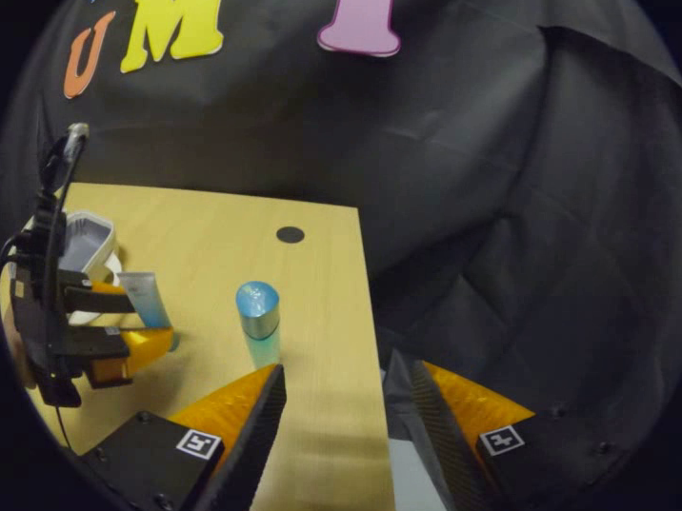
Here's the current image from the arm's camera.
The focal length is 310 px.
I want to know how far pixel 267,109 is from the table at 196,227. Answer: roughly 0.339 m
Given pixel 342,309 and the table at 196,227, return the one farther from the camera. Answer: the table at 196,227
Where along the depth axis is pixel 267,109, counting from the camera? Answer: roughly 0.630 m
